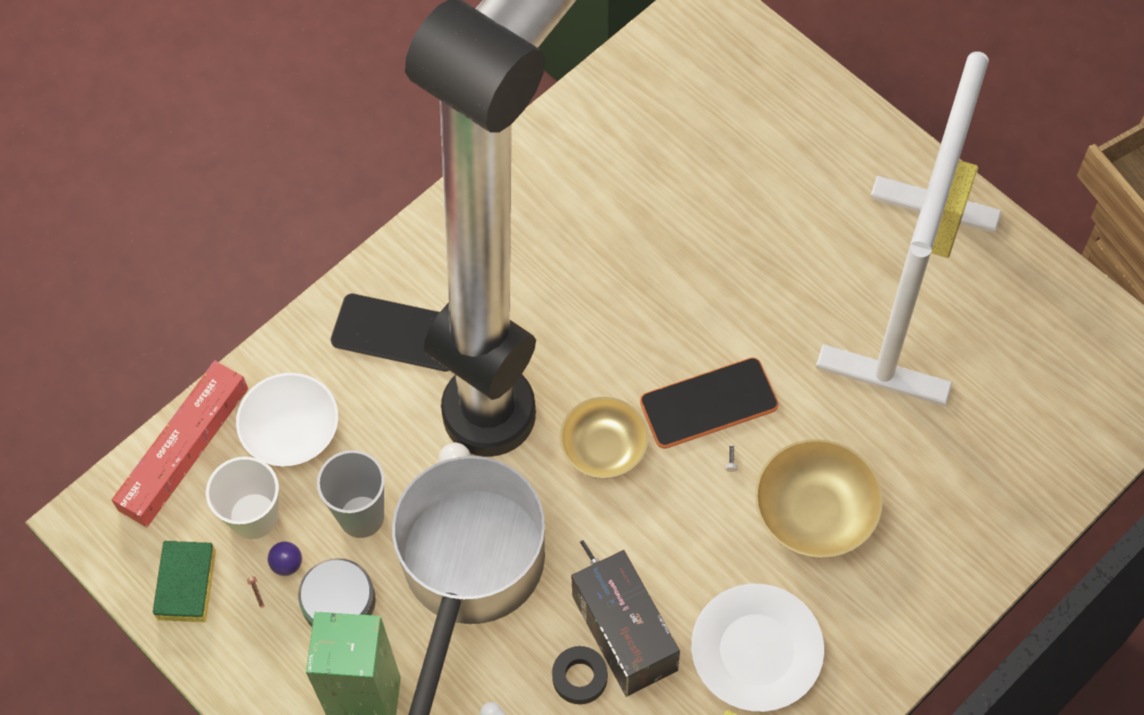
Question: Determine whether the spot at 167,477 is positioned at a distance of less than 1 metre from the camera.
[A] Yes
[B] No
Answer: B

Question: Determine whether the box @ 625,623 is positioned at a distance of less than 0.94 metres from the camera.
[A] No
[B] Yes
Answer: A

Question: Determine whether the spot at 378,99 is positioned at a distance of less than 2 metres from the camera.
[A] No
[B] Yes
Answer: A

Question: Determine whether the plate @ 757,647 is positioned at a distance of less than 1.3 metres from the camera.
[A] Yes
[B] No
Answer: B

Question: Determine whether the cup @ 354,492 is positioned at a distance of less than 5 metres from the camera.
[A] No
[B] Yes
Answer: B

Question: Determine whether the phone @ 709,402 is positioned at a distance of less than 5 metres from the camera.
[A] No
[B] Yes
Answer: B

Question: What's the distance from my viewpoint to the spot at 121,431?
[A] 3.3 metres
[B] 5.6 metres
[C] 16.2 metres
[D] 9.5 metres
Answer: A

